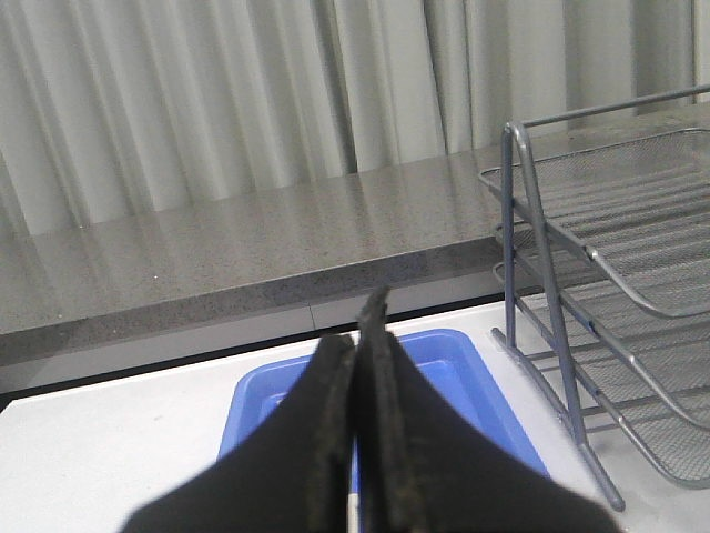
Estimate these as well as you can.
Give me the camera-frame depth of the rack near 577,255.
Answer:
381 mm
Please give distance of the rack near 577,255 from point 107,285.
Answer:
680 mm
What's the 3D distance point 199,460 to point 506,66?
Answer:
1095 mm
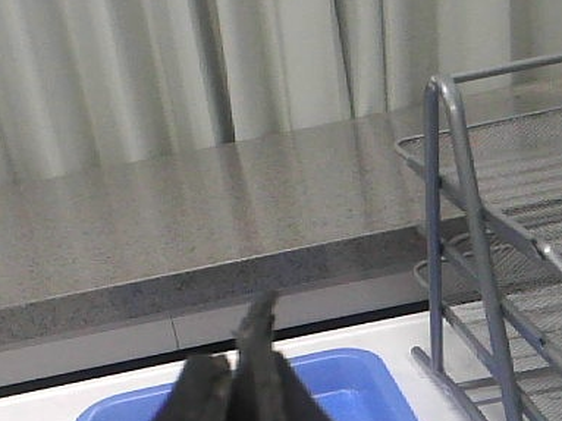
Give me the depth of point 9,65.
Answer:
1207 mm
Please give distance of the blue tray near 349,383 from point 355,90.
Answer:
780 mm
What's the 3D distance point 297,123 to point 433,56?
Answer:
280 mm
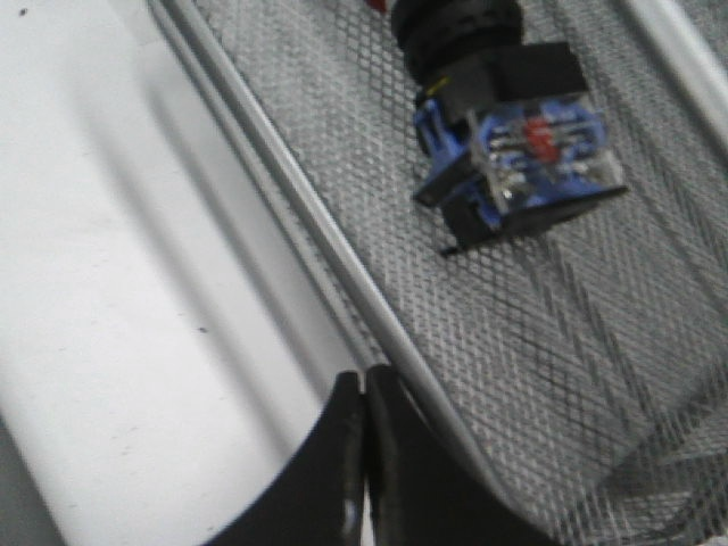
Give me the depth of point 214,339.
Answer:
204 mm
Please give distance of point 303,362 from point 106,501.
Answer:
77 mm
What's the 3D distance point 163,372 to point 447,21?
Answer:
153 mm
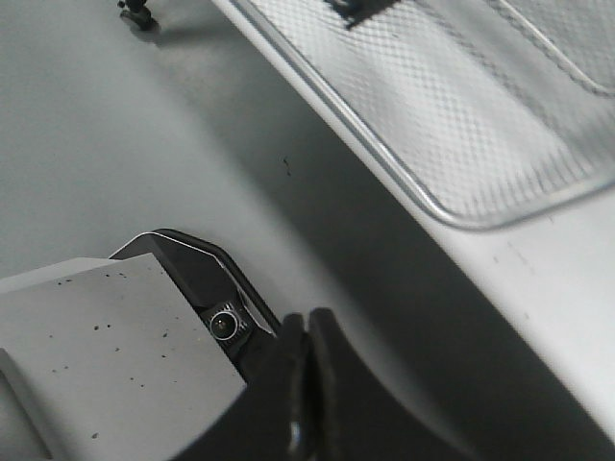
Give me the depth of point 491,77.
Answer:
281 mm
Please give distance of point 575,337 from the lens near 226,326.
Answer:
643 mm
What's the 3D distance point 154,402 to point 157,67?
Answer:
842 mm
